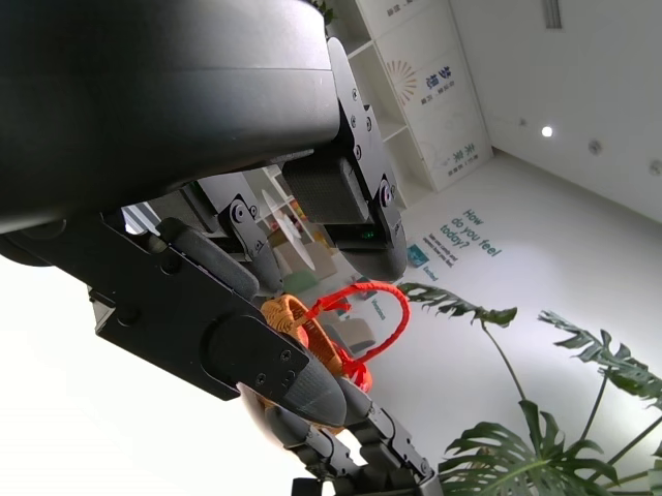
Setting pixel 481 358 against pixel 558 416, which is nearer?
pixel 558 416

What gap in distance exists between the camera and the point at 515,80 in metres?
3.400

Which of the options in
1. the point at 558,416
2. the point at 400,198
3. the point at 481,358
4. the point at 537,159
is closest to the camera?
the point at 558,416

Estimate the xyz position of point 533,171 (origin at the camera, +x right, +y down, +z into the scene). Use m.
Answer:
(1.887, -0.743, 3.915)

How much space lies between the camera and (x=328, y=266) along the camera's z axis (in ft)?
13.837

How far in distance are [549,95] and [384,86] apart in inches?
58.62

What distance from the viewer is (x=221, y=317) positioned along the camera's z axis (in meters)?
0.095

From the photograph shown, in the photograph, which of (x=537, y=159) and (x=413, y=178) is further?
(x=413, y=178)

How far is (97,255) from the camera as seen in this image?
7.7 cm

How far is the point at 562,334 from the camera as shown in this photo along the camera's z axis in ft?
8.994

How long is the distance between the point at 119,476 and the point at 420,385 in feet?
9.652

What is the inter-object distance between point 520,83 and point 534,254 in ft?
4.666

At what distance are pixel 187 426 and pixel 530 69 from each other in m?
3.620

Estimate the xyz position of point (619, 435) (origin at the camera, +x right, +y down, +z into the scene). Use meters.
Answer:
(1.537, 1.022, 2.207)

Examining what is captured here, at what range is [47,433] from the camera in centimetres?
23.1

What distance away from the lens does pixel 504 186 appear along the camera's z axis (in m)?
3.975

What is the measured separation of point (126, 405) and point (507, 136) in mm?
4318

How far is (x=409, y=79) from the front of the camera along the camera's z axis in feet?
12.756

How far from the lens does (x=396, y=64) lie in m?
3.803

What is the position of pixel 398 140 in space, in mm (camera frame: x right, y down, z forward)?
(652, -1137, 4298)

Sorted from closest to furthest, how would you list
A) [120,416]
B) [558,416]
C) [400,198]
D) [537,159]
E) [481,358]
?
1. [120,416]
2. [558,416]
3. [481,358]
4. [537,159]
5. [400,198]

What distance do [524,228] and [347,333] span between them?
177.0cm
